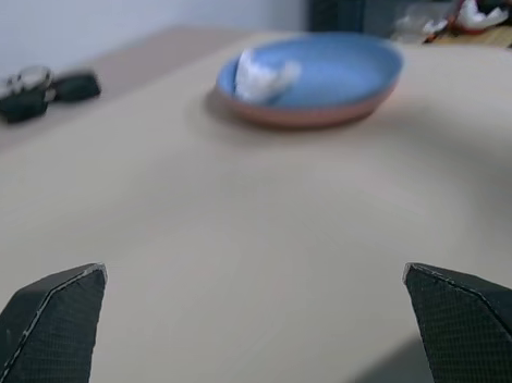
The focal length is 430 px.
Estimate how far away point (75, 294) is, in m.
0.084
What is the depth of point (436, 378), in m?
0.090
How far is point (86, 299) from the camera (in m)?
0.090
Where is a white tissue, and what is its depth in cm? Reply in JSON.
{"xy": [257, 82], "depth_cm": 46.8}
